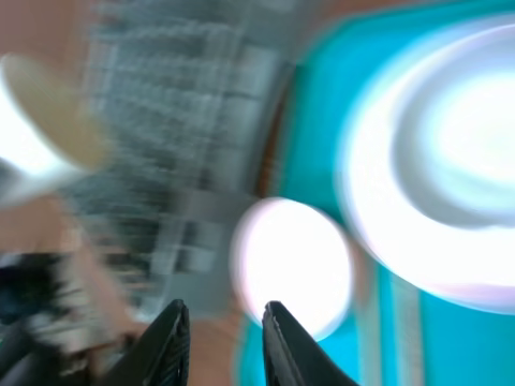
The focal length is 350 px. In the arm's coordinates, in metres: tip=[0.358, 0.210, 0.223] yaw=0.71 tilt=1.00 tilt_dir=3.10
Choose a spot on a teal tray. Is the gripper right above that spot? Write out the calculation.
Teal tray: pixel (486, 349)
Where the gripper would land: (464, 282)
Offset right in the picture ≈ 0.005 m
Offset up in the picture ≈ -0.044 m
Picture right, in the arm's axes = (cos(yaw), sin(yaw)) = (cos(0.71), sin(0.71)) = (0.758, 0.652)
Picture up, in the arm's axes = (-sin(yaw), cos(yaw)) = (-0.652, 0.758)
Move = offset right · picture right + offset up · picture up = 0.005 · (0.758, 0.652) + (-0.044) · (-0.652, 0.758) = (0.032, -0.030) m
Goal = tip + move = (0.358, 0.210) + (0.032, -0.030) = (0.390, 0.180) m
Distance to move = √(0.032² + (-0.030)²) = 0.044 m
Lined up (within 0.02 m)? 0.044 ≥ 0.02, so no
